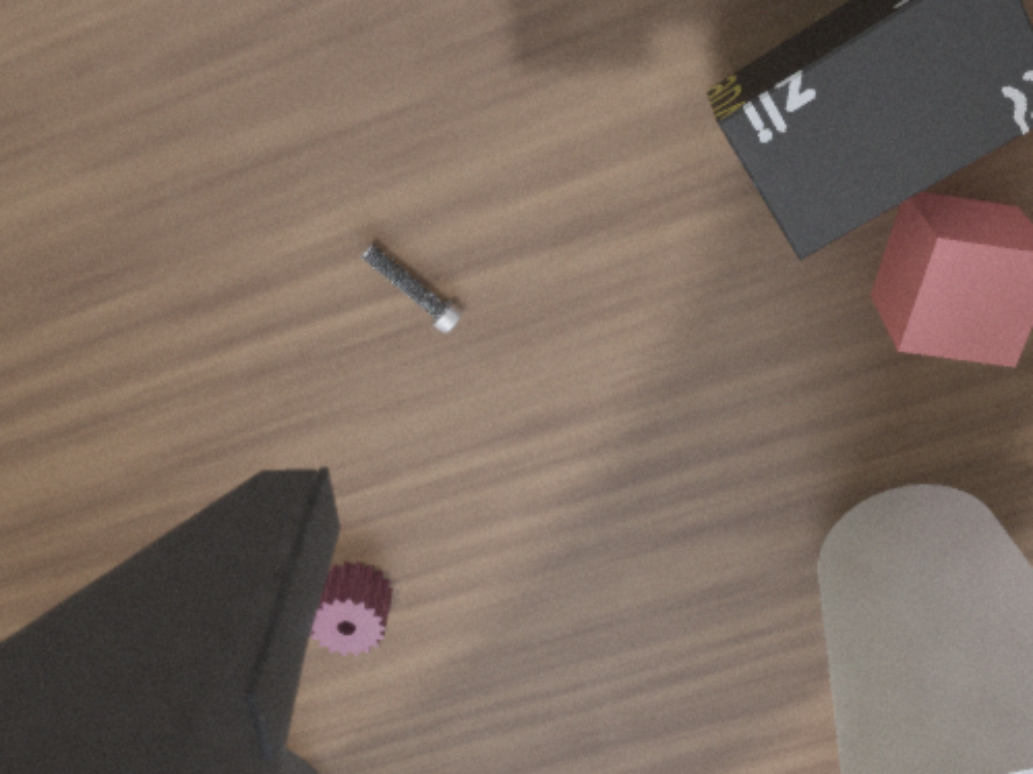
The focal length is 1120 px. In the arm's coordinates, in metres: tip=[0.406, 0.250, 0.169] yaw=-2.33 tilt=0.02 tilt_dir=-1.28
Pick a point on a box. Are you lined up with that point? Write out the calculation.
Box: at (889, 94)
Spot straight below the gripper: (632, 15)
Offset right in the image ≈ 0.053 m
Offset up in the image ≈ -0.012 m
Image right, in the arm's axes = (cos(yaw), sin(yaw)) = (cos(-2.33), sin(-2.33)) = (-0.688, -0.725)
Image up, in the arm's axes = (-sin(yaw), cos(yaw)) = (0.725, -0.688)
Move = offset right * image right + offset up * image up = 0.053 * (-0.688, -0.725) + (-0.012) * (0.725, -0.688) = (-0.045, -0.030) m
New position = tip + move = (0.406, 0.250) + (-0.045, -0.030) = (0.361, 0.220) m
Distance to move = sqrt((-0.045)^2 + (-0.030)^2) = 0.054 m
Lined up (within 0.02 m)? 0.054 >= 0.02, so no
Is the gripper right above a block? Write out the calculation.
Block: at (963, 278)
Spot straight below the gripper: (632, 15)
Offset right in the image ≈ 0.074 m
Offset up in the image ≈ -0.053 m
Image right, in the arm's axes = (cos(yaw), sin(yaw)) = (cos(-2.33), sin(-2.33)) = (-0.688, -0.725)
Image up, in the arm's axes = (-sin(yaw), cos(yaw)) = (0.725, -0.688)
Move = offset right * image right + offset up * image up = 0.074 * (-0.688, -0.725) + (-0.053) * (0.725, -0.688) = (-0.089, -0.017) m
New position = tip + move = (0.406, 0.250) + (-0.089, -0.017) = (0.317, 0.233) m
Distance to move = sqrt((-0.089)^2 + (-0.017)^2) = 0.091 m
Lined up (within 0.02 m)? 0.091 >= 0.02, so no
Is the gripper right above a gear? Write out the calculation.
Gear: at (352, 609)
Spot straight below the gripper: (632, 15)
Offset right in the image ≈ -0.083 m
Offset up in the image ≈ -0.157 m
Image right, in the arm's axes = (cos(yaw), sin(yaw)) = (cos(-2.33), sin(-2.33)) = (-0.688, -0.725)
Image up, in the arm's axes = (-sin(yaw), cos(yaw)) = (0.725, -0.688)
Move = offset right * image right + offset up * image up = -0.083 * (-0.688, -0.725) + (-0.157) * (0.725, -0.688) = (-0.057, 0.168) m
New position = tip + move = (0.406, 0.250) + (-0.057, 0.168) = (0.349, 0.418) m
Distance to move = sqrt((-0.057)^2 + 0.168^2) = 0.177 m
Lined up (within 0.02 m)? 0.177 >= 0.02, so no
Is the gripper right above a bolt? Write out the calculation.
Bolt: at (415, 288)
Spot straight below the gripper: (632, 15)
Offset right in the image ≈ -0.055 m
Offset up in the image ≈ -0.062 m
Image right, in the arm's axes = (cos(yaw), sin(yaw)) = (cos(-2.33), sin(-2.33)) = (-0.688, -0.725)
Image up, in the arm's axes = (-sin(yaw), cos(yaw)) = (0.725, -0.688)
Move = offset right * image right + offset up * image up = -0.055 * (-0.688, -0.725) + (-0.062) * (0.725, -0.688) = (-0.007, 0.083) m
New position = tip + move = (0.406, 0.250) + (-0.007, 0.083) = (0.399, 0.333) m
Distance to move = sqrt((-0.007)^2 + 0.083^2) = 0.083 m
Lined up (within 0.02 m)? 0.083 >= 0.02, so no
